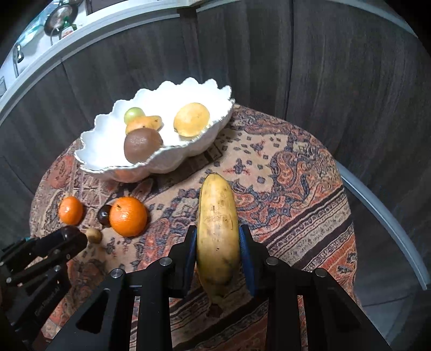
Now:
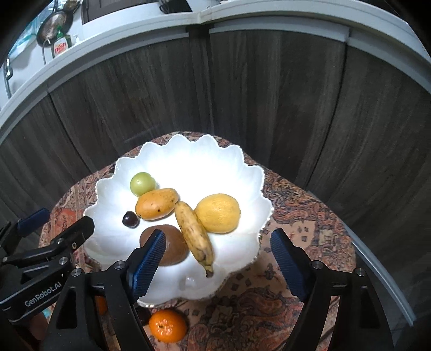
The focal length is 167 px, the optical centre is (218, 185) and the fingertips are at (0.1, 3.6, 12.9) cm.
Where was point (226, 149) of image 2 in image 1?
[204, 84]
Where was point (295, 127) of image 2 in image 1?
[265, 73]
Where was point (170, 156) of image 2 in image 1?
[160, 96]
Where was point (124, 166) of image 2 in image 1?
[120, 106]
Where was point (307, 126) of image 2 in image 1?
[273, 70]
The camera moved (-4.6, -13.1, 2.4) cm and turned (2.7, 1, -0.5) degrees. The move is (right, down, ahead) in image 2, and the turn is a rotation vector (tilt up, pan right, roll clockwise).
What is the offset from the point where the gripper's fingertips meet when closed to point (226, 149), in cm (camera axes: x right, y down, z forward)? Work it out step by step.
Same point in image 1: (204, 84)
Lens distortion: too large to triangulate
Depth by eye ≈ 27.6 cm
Right of the camera = (x − centre x) × depth ÷ focal length = (226 − 218) × 27.6 ÷ 167 = 1.3 cm
Down from the camera = (y − centre y) × depth ÷ focal length = (149 − 185) × 27.6 ÷ 167 = -5.9 cm
From the fingertips = (right, down, depth) − fingertips = (1.3, -5.9, 27.6) − (0.1, 3.6, 12.9) = (1.2, -9.5, 14.7) cm
If I closed now, would that point be between the fingertips? no
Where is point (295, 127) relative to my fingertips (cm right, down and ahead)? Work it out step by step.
Same point in image 1: (265, 73)
Lens distortion: too large to triangulate
Depth by eye ≈ 28.1 cm
Right of the camera ≈ 14.8 cm
Down from the camera ≈ -11.1 cm
From the fingertips = (right, down, depth) − fingertips = (14.8, -11.1, 28.1) − (0.1, 3.6, 12.9) = (14.7, -14.7, 15.2) cm
If I closed now, would that point be between the fingertips? no
